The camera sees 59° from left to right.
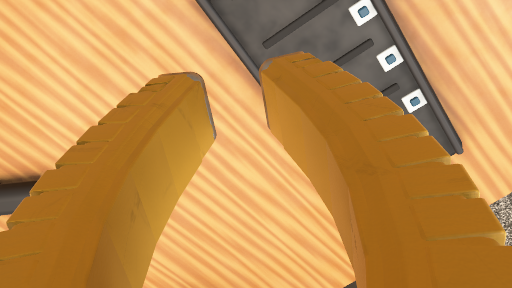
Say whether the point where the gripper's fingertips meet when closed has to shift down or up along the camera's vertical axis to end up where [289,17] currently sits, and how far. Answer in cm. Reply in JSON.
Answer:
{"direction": "up", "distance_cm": 9.8}

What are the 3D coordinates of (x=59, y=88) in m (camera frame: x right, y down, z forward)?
(-0.197, -0.056, 0.452)

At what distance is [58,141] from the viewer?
0.48 metres

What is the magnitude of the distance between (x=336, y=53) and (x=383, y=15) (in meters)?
0.05

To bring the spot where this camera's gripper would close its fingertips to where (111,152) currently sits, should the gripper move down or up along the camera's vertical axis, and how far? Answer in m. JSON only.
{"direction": "down", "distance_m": 0.018}

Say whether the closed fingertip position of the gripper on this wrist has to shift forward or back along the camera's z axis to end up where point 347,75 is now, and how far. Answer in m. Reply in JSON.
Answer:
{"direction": "back", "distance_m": 0.034}

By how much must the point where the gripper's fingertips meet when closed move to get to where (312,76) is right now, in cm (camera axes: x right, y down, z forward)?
(2.4, -0.5, -2.9)

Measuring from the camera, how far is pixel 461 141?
1.594 feet

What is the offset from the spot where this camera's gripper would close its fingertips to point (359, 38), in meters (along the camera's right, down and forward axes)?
(0.103, -0.082, 0.249)

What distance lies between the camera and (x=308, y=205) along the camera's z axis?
1.760 ft

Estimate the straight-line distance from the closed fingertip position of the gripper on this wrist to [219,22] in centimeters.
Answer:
24.9

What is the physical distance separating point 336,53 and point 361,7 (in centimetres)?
4.7

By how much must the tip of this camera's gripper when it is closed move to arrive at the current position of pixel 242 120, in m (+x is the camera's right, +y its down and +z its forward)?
(-0.007, -0.009, 0.309)

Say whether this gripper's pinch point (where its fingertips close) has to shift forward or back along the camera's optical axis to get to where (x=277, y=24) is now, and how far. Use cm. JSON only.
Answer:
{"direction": "forward", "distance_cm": 24.1}

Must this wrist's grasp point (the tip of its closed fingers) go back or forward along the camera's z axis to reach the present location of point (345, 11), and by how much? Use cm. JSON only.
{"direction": "forward", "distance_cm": 23.7}

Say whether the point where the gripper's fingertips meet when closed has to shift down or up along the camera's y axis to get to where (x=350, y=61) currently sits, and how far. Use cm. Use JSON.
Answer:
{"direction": "up", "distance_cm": 6.3}

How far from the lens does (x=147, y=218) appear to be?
0.12 m

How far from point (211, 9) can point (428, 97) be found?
0.23 metres

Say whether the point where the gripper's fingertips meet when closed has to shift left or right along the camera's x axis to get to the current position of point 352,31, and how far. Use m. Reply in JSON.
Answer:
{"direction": "right", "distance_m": 0.096}

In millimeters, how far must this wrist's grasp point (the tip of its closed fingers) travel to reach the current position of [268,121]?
14
